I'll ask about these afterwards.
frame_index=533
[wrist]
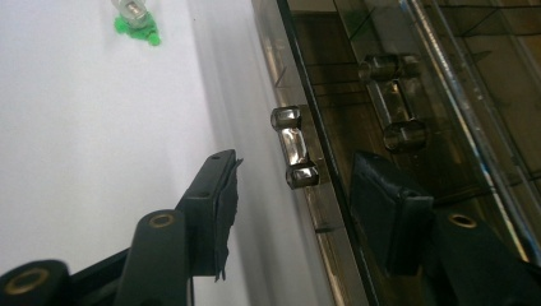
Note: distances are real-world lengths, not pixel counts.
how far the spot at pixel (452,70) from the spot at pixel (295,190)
Approximately 4 inches.
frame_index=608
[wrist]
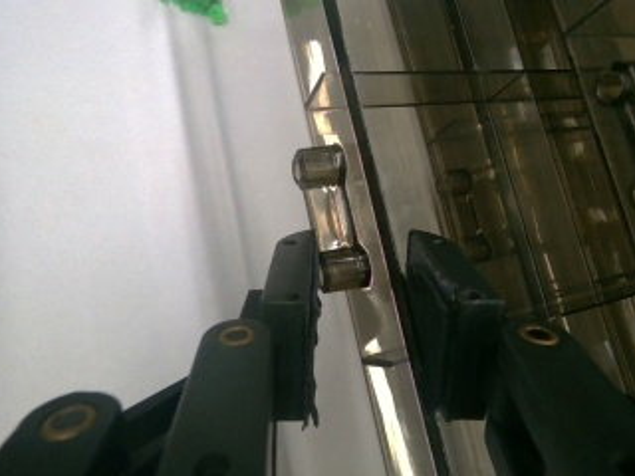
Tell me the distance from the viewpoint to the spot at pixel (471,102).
Around 6 inches.
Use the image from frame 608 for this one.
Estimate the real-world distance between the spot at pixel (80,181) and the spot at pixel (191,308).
Somewhere around 2 inches.
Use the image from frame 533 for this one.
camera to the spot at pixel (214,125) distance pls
Roughly 7 inches from the viewpoint.
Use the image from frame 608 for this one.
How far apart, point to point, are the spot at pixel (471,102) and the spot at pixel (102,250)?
I get 5 inches.
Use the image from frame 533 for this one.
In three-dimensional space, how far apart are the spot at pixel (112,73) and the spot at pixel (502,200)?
I'd say 7 inches.
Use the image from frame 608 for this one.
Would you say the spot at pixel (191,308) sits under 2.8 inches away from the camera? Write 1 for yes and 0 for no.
0
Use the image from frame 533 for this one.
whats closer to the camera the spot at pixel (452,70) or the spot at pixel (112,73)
The spot at pixel (452,70), by the look of it.
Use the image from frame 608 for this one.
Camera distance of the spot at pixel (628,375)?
About 4 inches from the camera.
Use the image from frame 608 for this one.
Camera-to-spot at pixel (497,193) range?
Close to 6 inches.
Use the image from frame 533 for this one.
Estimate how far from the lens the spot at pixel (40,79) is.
I'd estimate 6 inches.
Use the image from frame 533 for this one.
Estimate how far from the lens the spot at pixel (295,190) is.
I'd say 7 inches.
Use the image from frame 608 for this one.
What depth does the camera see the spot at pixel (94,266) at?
Around 5 inches.
